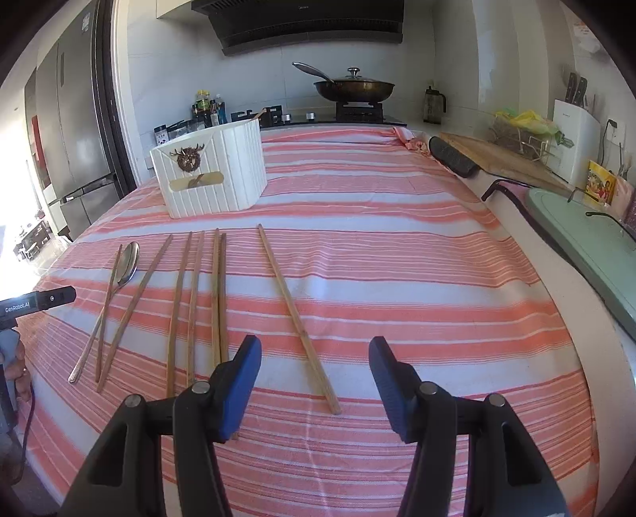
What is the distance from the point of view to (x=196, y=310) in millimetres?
199

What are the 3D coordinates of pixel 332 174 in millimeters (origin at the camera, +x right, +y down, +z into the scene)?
(35, -184, 423)

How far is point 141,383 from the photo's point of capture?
141 millimetres

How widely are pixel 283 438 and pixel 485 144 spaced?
2.176 feet

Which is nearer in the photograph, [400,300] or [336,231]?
[400,300]

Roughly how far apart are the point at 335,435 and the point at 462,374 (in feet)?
0.310

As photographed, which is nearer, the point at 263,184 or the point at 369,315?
the point at 369,315

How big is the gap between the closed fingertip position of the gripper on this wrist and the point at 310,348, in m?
0.039

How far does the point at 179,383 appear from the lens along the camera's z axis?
144 millimetres

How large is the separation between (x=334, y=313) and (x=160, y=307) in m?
0.165

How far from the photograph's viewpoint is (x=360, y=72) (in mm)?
896

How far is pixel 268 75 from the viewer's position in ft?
3.119

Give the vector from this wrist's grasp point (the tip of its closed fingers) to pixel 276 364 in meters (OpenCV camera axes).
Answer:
(-0.026, 0.025, 0.028)

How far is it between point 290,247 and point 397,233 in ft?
0.400

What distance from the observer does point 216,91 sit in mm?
1006

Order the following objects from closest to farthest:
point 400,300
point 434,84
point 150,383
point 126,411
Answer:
point 126,411
point 150,383
point 400,300
point 434,84

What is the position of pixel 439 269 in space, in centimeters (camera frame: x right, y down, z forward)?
(12.2, -0.5, 21.6)

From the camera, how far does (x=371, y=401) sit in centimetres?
13.3

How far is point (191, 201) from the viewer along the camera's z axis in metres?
0.329

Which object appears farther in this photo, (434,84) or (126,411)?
(434,84)

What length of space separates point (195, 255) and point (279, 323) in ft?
0.483

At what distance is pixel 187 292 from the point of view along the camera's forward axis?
0.710 feet

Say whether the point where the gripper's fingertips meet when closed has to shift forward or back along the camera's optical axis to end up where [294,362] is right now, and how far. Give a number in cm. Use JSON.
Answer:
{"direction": "forward", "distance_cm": 2.9}

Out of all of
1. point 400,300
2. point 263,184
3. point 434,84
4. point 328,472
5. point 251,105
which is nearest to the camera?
point 328,472

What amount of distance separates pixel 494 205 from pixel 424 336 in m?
0.247

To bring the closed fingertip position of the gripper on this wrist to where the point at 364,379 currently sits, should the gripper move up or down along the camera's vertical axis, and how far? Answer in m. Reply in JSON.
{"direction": "down", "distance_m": 0.031}

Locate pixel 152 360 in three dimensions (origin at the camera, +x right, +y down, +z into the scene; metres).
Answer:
(-0.131, 0.069, 0.158)
